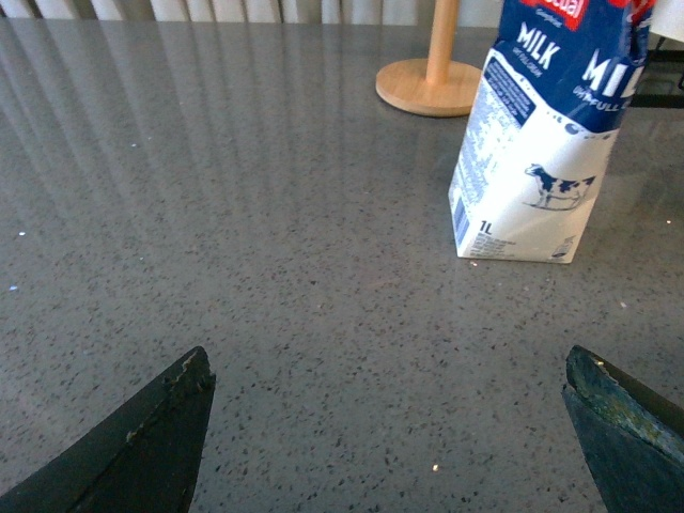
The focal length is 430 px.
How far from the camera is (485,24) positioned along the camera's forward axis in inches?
25.11

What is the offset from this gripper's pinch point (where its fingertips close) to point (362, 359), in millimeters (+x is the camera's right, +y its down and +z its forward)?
(2, 30, 124)

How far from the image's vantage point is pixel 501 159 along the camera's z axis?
9.24 inches

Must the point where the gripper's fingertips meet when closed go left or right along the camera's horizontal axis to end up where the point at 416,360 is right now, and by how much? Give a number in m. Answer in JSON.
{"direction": "right", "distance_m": 0.030}

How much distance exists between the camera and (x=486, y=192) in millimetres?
249

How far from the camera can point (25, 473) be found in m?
0.184

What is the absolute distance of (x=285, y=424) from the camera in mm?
200

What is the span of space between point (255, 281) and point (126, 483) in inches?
7.86

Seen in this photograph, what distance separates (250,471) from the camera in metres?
0.184

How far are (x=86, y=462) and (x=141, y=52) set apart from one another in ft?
2.049

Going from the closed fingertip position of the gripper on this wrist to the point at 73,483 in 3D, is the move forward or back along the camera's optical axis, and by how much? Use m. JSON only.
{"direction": "back", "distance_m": 0.040}

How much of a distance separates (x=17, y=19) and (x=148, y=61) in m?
0.298

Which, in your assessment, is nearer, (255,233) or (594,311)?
(594,311)

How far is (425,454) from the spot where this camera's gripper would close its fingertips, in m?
0.113

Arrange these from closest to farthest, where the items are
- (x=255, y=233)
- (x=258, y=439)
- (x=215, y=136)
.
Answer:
(x=258, y=439)
(x=255, y=233)
(x=215, y=136)

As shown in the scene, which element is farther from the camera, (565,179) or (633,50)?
(565,179)

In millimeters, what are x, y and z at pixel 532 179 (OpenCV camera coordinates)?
(98, -43, 218)

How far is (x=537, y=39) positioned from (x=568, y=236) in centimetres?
11.0

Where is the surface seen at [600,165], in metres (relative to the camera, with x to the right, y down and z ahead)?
(0.125, -0.047, 0.205)

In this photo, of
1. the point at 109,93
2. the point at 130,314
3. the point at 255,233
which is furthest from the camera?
the point at 109,93

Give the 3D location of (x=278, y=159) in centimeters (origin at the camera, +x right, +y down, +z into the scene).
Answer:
(-5.5, -8.9, 36.9)

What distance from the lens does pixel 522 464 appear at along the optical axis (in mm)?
187

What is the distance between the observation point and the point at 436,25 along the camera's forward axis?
41.3 centimetres

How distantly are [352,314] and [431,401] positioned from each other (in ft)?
0.218

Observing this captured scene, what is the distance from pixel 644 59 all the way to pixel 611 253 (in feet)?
0.524

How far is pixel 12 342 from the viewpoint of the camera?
0.760ft

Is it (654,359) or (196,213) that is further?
(196,213)
